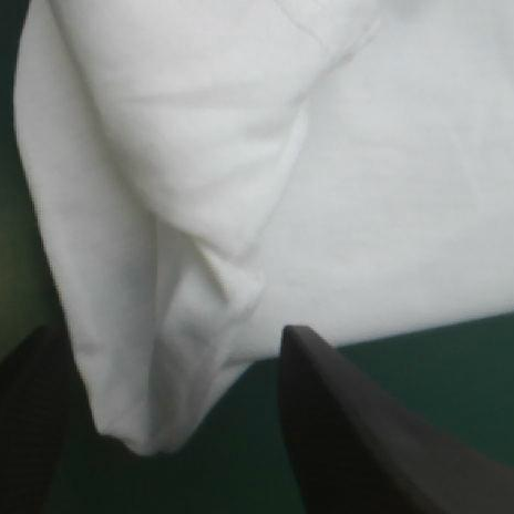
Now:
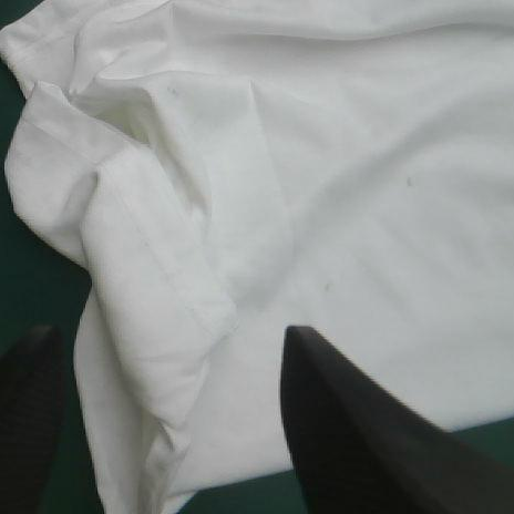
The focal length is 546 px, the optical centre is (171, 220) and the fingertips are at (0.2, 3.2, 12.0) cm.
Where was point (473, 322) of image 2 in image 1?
out of view
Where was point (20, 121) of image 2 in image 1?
out of view
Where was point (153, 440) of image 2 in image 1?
[180, 278]
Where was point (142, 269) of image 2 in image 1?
out of view
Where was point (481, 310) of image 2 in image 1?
out of view
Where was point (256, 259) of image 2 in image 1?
out of view
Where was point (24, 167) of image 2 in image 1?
out of view
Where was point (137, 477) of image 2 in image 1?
[148, 348]
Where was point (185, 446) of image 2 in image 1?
[254, 297]
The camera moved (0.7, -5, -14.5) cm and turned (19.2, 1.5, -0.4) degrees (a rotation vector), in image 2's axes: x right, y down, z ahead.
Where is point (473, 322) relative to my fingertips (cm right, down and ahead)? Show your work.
Match in image 1: out of view, so can't triangulate
Depth ≈ 29.5 cm
Right of the camera ≈ 16.1 cm
Down from the camera ≈ 5.4 cm
From the fingertips = (right, down, depth) − fingertips = (16.1, 5.4, 29.5) − (0.2, 3.2, 12.0) = (15.9, 2.2, 17.5) cm
Between the fingers? no
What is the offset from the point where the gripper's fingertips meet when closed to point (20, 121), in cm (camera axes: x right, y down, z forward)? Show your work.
Match in image 1: out of view, so can't triangulate
Depth ≈ 30.3 cm
Right of the camera = (x − centre x) × depth / focal length = (20 − 171) × 30.3 / 546 = -8.4 cm
Down from the camera = (y − centre y) × depth / focal length = (121 − 220) × 30.3 / 546 = -5.5 cm
From the fingertips = (right, down, depth) − fingertips = (-8.4, -5.5, 30.3) − (0.2, 3.2, 12.0) = (-8.6, -8.7, 18.3) cm
Between the fingers? no
